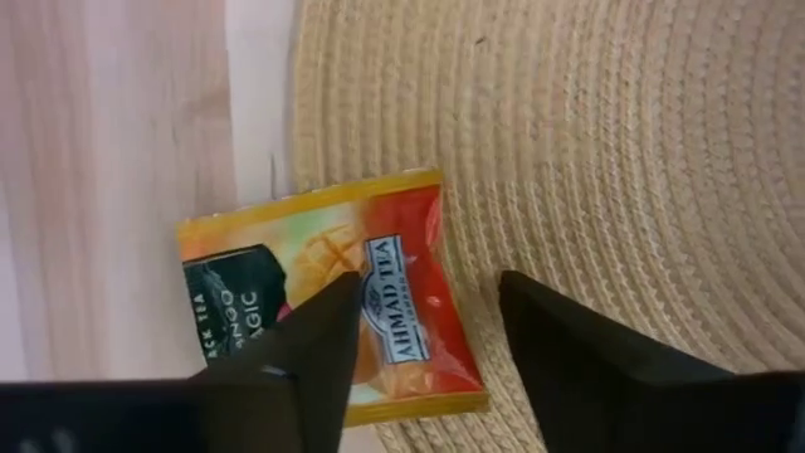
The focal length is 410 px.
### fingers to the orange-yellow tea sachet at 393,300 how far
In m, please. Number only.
0.015

